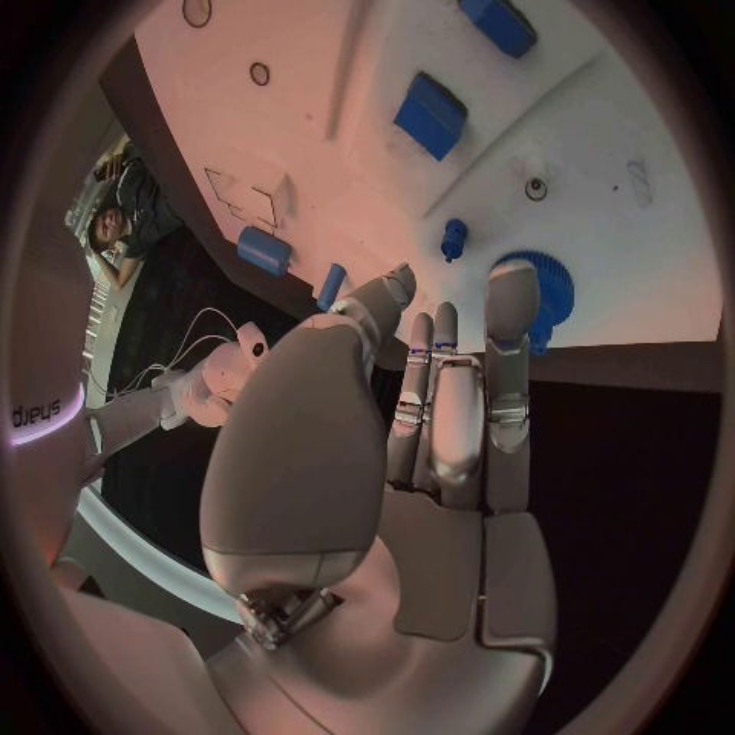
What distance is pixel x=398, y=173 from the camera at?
about 8.9 cm
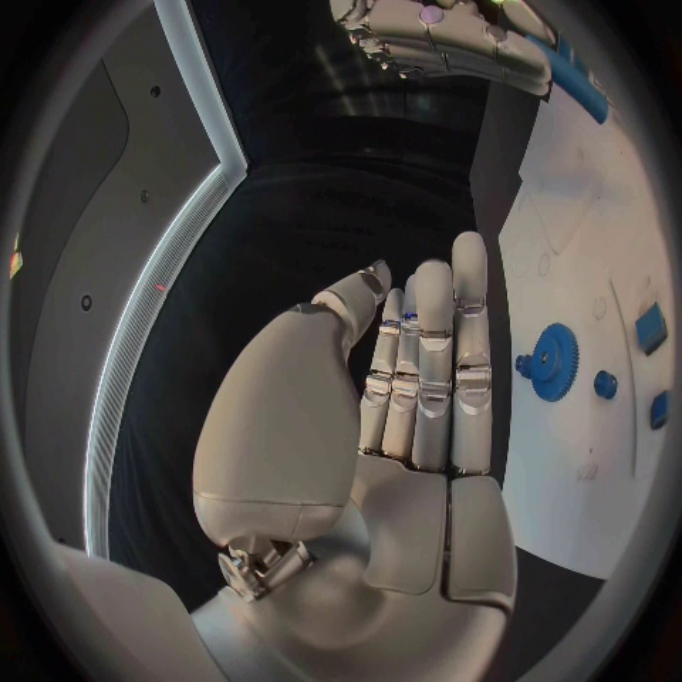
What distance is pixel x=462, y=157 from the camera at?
about 70.5 cm
